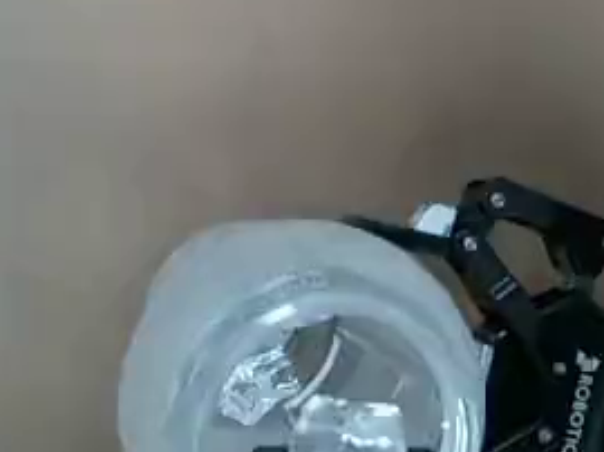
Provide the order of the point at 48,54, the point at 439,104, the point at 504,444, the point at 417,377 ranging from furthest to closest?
1. the point at 439,104
2. the point at 48,54
3. the point at 504,444
4. the point at 417,377

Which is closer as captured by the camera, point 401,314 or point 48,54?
point 401,314

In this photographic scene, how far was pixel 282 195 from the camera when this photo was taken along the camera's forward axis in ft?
1.36

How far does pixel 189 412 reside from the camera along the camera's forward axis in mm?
174

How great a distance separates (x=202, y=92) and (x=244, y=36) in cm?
3.3

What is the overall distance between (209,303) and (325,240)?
0.03 m

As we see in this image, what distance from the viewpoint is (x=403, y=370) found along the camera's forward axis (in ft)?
0.59

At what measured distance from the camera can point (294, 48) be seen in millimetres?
413

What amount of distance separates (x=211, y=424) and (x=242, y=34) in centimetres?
26.7

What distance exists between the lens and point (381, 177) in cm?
42.1

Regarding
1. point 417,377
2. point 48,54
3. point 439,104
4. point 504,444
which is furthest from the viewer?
point 439,104

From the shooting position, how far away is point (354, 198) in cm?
42.0

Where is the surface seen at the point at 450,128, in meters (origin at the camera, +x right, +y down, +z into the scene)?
(0.074, -0.048, 0.426)

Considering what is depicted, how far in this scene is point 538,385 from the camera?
322mm

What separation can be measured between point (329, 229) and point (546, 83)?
0.843 ft

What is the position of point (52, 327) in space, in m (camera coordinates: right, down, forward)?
(-0.110, 0.045, 0.399)

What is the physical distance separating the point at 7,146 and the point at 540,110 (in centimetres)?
25.4

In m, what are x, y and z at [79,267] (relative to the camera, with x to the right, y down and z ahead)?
(-0.098, 0.018, 0.400)

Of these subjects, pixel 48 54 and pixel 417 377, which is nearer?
pixel 417 377

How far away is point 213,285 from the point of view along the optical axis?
202 mm

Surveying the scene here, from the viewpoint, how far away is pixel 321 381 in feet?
0.60

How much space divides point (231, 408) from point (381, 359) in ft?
0.11
